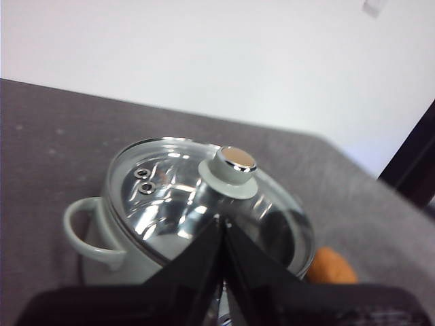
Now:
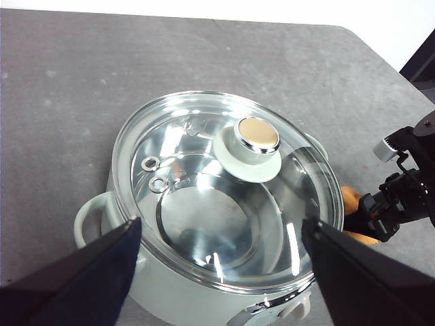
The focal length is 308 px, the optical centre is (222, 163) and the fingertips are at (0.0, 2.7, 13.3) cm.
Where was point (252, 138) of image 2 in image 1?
[233, 160]
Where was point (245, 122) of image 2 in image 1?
[227, 149]
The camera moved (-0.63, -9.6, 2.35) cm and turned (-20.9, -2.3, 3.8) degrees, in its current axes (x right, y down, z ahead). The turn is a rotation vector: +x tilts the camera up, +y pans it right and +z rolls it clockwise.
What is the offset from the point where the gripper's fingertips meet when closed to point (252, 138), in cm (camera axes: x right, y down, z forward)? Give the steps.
In image 1: (233, 160)
Lens distortion: small
Corrected for the turn = (233, 160) rotated by (20.9, 2.3, -3.8) degrees = (243, 41)
Disparity in y = 41 - 138 = -97 px
Pixels from centre = 41 - 163 = -122 px
Depth = (focal length × move down - pixels from centre × move ahead) / disparity = (308 × (-9.6) - (-122) × 2.35) / (-97) = (-2956.8 - (-286.7)) / (-97) = -2670.1 / (-97) = 27.5 cm
Right of the camera = (x - centre x) × depth / focal length = (252 - 222) × 27.5 / 308 = 2.7 cm
Down from the camera = (y - centre y) × depth / focal length = (138 - 163) × 27.5 / 308 = -2.2 cm
From the fingertips = (right, down, depth) - fingertips = (2.7, -2.2, 27.5) - (0.0, 2.7, 13.3) = (2.7, -4.9, 14.2) cm
Would closing now pinch that exact spot? no
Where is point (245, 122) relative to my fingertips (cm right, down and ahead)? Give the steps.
In image 1: (227, 149)
Lens distortion: small
Corrected for the turn = (227, 149) rotated by (20.9, 2.3, -3.8) degrees = (236, 28)
Disparity in y = 28 - 122 = -94 px
Pixels from centre = 28 - 163 = -135 px
Depth = (focal length × move down - pixels from centre × move ahead) / disparity = (308 × (-9.6) - (-135) × 2.35) / (-94) = (-2956.8 - (-317.25)) / (-94) = -2639.55 / (-94) = 28.1 cm
Right of the camera = (x - centre x) × depth / focal length = (245 - 222) × 28.1 / 308 = 2.1 cm
Down from the camera = (y - centre y) × depth / focal length = (122 - 163) × 28.1 / 308 = -3.7 cm
From the fingertips = (right, down, depth) - fingertips = (2.1, -3.7, 28.1) - (0.0, 2.7, 13.3) = (2.1, -6.4, 14.8) cm
Would closing now pinch that exact spot? no
